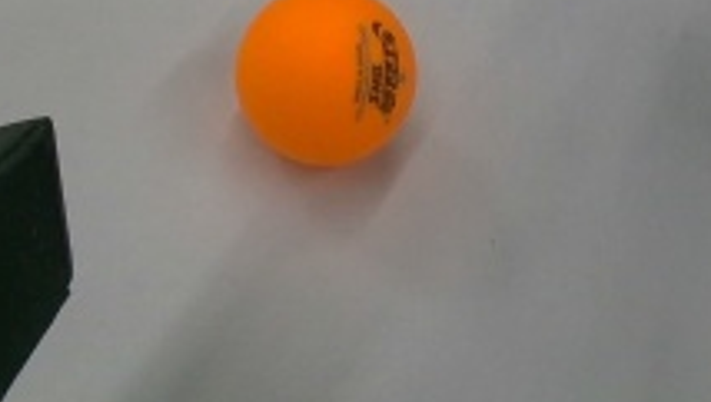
> Judging from the image, how far is the point at (460,24) from the point at (603,340)?
[a] 3.6in
[b] 7.7in
[c] 1.7in
[d] 16.3in
a
> Which of the point at (74,151) and the point at (533,98) is at the front, depth-wise?
[a] the point at (74,151)
[b] the point at (533,98)
a
> Let me know whether the point at (603,340) is farther from the camera than 10in.
[a] No
[b] Yes
a
> what is distance of the point at (147,360) to the camera
[a] 3.8in
[b] 5.7in
[c] 2.6in
b
> What's the depth to the point at (460,24)?
[a] 4.6in
[b] 13.7in
[c] 7.9in
[d] 2.6in
c
> From this vantage point, how far off is the point at (659,300)?
[a] 17.1in
[b] 27.2in
[c] 6.8in
[d] 10.8in
c
> At what distance from the camera does the point at (74,307) appear?
[a] 5.8in
[b] 10.8in
a
> Estimate the distance that separates the point at (74,307) and the point at (659,300).
[a] 5.2in
[b] 10.2in
a
